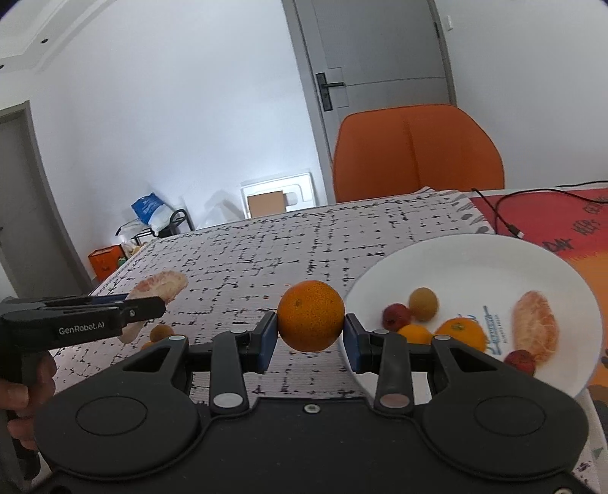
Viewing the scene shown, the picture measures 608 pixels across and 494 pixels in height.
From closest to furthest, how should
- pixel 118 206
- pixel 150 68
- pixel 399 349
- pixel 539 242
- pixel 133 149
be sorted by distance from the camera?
pixel 399 349 < pixel 539 242 < pixel 150 68 < pixel 133 149 < pixel 118 206

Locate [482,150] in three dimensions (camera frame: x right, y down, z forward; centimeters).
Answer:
(45.3, -26.8, 62.4)

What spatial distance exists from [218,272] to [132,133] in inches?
76.78

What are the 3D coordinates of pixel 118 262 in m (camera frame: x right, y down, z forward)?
(-1.637, 0.098, 1.998)

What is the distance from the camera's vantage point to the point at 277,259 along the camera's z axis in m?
0.373

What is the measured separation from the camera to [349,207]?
49.0cm

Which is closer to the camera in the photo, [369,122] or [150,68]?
[369,122]

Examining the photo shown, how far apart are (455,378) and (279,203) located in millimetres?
1741

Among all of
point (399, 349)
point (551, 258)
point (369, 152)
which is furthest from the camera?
point (369, 152)

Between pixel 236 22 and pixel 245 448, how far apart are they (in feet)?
6.288

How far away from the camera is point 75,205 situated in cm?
196.6

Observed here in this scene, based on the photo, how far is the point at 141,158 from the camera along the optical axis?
173.3 cm

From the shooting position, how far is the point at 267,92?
147.5 cm

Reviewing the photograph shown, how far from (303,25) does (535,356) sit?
1769mm

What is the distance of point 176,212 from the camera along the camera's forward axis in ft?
5.926

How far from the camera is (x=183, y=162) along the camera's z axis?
1.733 metres

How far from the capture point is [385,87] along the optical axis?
4.557ft

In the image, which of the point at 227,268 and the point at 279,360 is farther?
the point at 227,268

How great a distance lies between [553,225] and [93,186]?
276.6cm

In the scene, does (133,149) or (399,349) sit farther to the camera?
(133,149)

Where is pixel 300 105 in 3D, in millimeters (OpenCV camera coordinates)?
(-73, -845, 1501)

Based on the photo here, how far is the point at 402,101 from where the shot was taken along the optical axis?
55.74 inches

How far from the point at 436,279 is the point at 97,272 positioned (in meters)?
2.865
